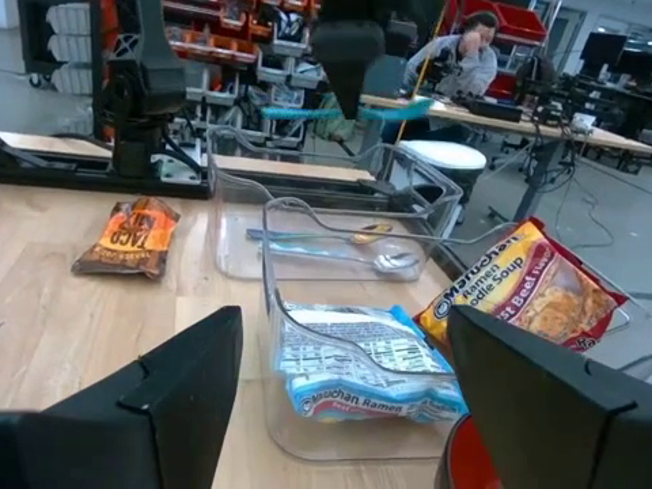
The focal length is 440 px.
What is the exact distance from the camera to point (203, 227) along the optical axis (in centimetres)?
49.7

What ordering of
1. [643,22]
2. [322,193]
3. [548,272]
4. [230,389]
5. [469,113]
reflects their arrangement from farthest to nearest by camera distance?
1. [643,22]
2. [469,113]
3. [322,193]
4. [548,272]
5. [230,389]

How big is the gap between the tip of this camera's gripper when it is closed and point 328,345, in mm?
187

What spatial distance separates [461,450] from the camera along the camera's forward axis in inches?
8.88

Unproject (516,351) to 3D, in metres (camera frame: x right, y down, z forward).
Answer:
(0.034, 0.019, 0.079)

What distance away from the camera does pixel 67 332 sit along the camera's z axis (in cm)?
31.5

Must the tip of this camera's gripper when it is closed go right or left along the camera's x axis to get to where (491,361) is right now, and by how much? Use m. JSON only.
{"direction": "right", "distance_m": 0.028}

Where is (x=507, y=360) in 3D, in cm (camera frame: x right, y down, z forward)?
(3.3, 2.1, 8.1)

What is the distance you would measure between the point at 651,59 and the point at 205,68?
4.742m

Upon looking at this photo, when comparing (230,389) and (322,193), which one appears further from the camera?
(322,193)

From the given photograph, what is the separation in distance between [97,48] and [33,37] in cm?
137.4

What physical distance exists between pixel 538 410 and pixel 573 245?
331.6 cm

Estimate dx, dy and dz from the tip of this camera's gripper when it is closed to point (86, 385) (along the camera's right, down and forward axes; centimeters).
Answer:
(-16.3, 7.4, 17.0)

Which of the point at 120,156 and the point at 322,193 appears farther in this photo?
the point at 322,193

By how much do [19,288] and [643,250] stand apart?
3.714 meters

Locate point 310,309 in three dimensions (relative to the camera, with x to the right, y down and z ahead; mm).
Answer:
(-12, 46, 310)

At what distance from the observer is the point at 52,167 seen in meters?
0.498

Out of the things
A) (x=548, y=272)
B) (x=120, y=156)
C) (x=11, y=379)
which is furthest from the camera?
(x=120, y=156)

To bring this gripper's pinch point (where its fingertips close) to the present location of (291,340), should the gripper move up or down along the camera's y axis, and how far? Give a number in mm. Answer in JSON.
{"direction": "down", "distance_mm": 43}

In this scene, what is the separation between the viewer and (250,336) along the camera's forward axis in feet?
1.169

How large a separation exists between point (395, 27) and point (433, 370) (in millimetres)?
1998

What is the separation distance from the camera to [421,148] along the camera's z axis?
6.841ft

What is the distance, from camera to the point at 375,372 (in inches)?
11.24

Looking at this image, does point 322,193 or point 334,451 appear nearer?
point 334,451

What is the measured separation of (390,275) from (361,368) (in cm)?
20.9

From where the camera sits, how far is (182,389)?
0.217ft

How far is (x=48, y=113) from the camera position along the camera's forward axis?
2.961 m
